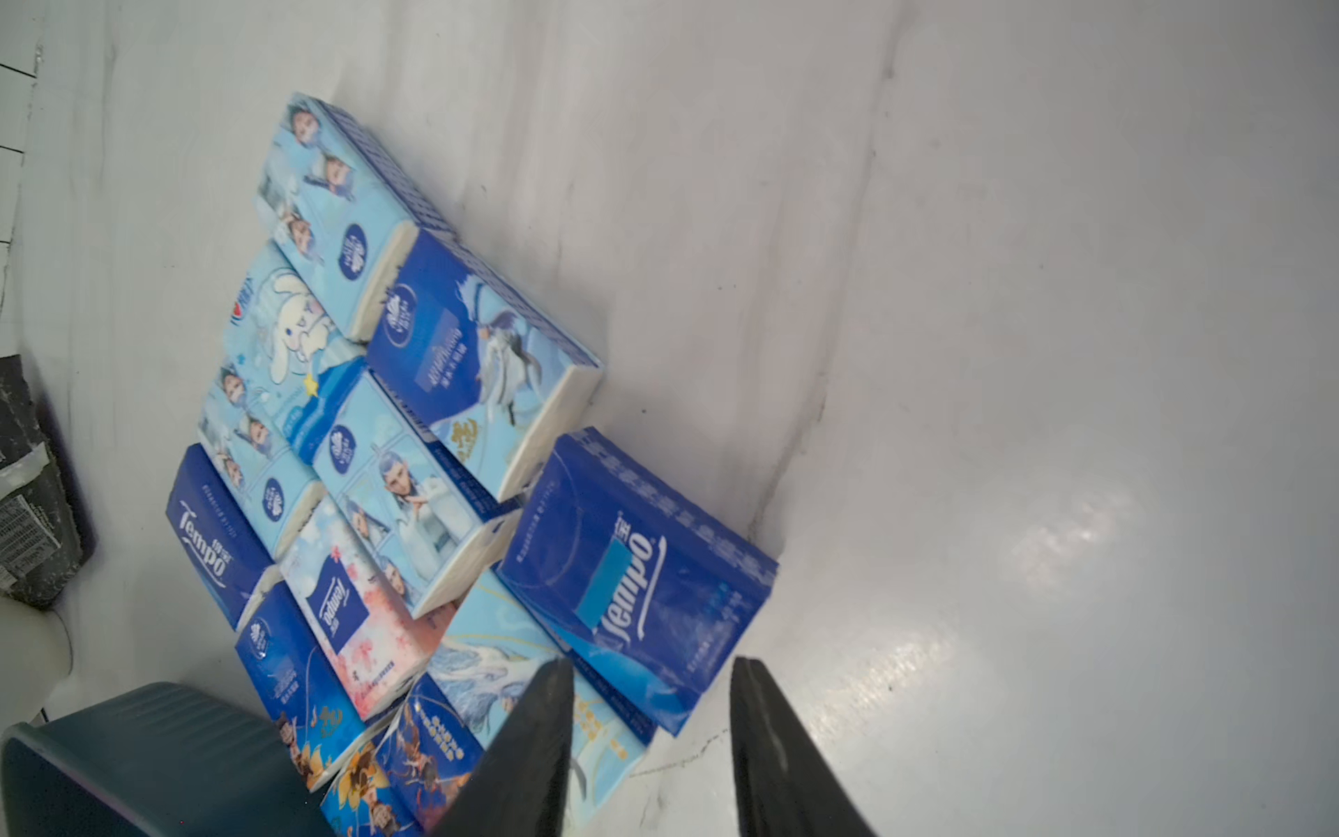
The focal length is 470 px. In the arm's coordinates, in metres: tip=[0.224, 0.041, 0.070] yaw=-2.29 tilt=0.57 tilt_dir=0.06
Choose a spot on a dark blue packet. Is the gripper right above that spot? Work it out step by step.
Dark blue packet: at (636, 573)
Spot straight below the gripper: (701, 615)
Offset right in the picture ~ -0.019 m
Offset up in the picture ~ 0.008 m
Picture right, in the arm's axes = (cos(yaw), sin(yaw)) = (cos(-2.29), sin(-2.29)) = (-0.659, -0.752)
Picture up, in the arm's axes = (-sin(yaw), cos(yaw)) = (0.752, -0.659)
Move = offset right * picture right + offset up * picture up = -0.019 * (-0.659, -0.752) + 0.008 * (0.752, -0.659) = (0.019, 0.009) m
New position = tip + move = (0.224, 0.041) + (0.019, 0.009) = (0.243, 0.050) m
Length of the move = sqrt(0.019**2 + 0.009**2) = 0.021 m
Lined up (within 0.02 m)? 0.021 >= 0.02, so no
